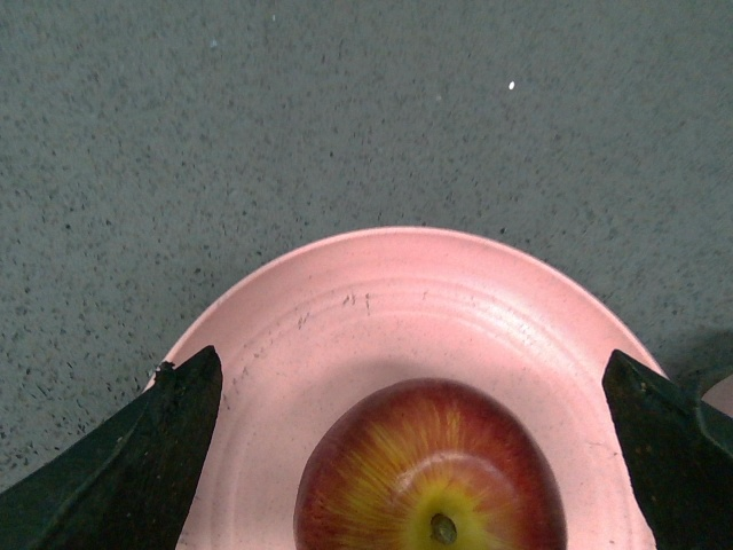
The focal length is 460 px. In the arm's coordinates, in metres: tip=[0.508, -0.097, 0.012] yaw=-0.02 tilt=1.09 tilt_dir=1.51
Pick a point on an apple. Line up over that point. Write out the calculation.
Apple: at (428, 477)
Going straight down, the gripper lands at: (391, 406)
Error right in the image: about 0.008 m
Error up in the image: about -0.019 m
Image right, in the arm's axes = (cos(yaw), sin(yaw)) = (cos(-0.02), sin(-0.02)) = (1.000, -0.020)
Image up, in the arm's axes = (-sin(yaw), cos(yaw)) = (0.020, 1.000)
Move = error right * image right + error up * image up = 0.008 * (1.000, -0.020) + (-0.019) * (0.020, 1.000) = (0.008, -0.019) m
Goal = tip + move = (0.508, -0.097) + (0.008, -0.019) = (0.516, -0.116) m
Distance to move = sqrt(0.008^2 + (-0.019)^2) = 0.021 m
Lined up to begin with (within 0.02 m)? 0.021 >= 0.02, so no
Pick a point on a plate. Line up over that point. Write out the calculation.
Plate: at (389, 292)
Going straight down, the gripper lands at: (391, 406)
Error right in the image: about 0.008 m
Error up in the image: about 0.067 m
Image right, in the arm's axes = (cos(yaw), sin(yaw)) = (cos(-0.02), sin(-0.02)) = (1.000, -0.020)
Image up, in the arm's axes = (-sin(yaw), cos(yaw)) = (0.020, 1.000)
Move = error right * image right + error up * image up = 0.008 * (1.000, -0.020) + 0.067 * (0.020, 1.000) = (0.009, 0.067) m
Goal = tip + move = (0.508, -0.097) + (0.009, 0.067) = (0.517, -0.030) m
Distance to move = sqrt(0.009^2 + 0.067^2) = 0.068 m
Lined up to begin with (within 0.02 m)? 0.068 >= 0.02, so no
